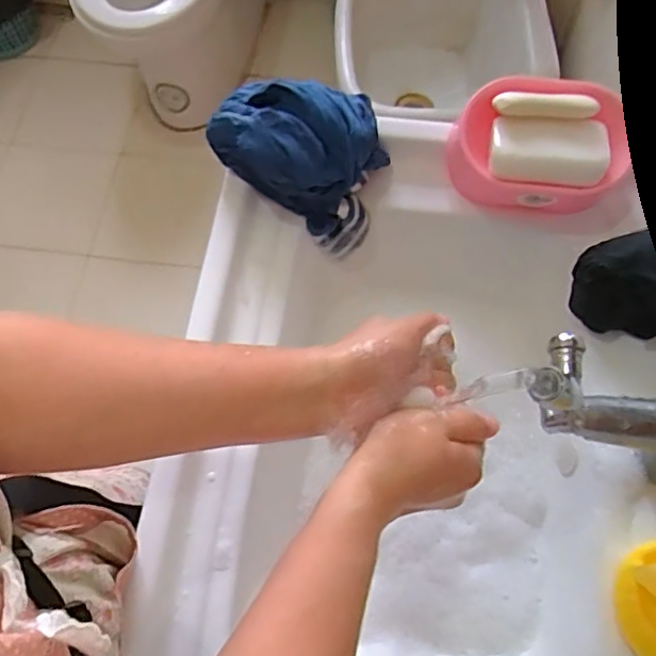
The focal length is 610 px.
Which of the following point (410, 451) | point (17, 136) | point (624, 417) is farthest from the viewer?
point (17, 136)

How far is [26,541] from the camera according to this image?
0.376 m

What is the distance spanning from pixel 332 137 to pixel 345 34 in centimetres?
91.6

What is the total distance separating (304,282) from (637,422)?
1.106 feet

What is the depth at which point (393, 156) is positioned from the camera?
605 millimetres

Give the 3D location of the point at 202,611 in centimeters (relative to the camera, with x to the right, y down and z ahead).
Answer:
(-9.4, 21.4, 45.7)

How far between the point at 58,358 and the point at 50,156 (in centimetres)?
153.8

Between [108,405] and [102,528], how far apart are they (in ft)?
0.548

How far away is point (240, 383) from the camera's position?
35.7cm

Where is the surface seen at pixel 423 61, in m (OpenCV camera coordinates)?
(0.213, -0.596, 1.354)

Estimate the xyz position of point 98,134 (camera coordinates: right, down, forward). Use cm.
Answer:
(-62.8, -52.9, 165.8)

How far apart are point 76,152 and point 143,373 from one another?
1.511 m

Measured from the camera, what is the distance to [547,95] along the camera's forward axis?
0.541 metres

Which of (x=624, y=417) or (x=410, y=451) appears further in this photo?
(x=624, y=417)

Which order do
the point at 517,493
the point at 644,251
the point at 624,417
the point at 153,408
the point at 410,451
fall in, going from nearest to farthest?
the point at 153,408, the point at 410,451, the point at 624,417, the point at 644,251, the point at 517,493

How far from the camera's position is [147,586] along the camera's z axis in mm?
445

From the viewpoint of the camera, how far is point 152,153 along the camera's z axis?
1.633 m

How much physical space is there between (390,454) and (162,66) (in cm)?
129.5

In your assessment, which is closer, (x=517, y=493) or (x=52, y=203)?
(x=517, y=493)

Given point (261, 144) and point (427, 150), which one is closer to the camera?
point (261, 144)

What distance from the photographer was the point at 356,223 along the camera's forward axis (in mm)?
599

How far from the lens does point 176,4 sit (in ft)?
4.045

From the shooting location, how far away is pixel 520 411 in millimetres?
566
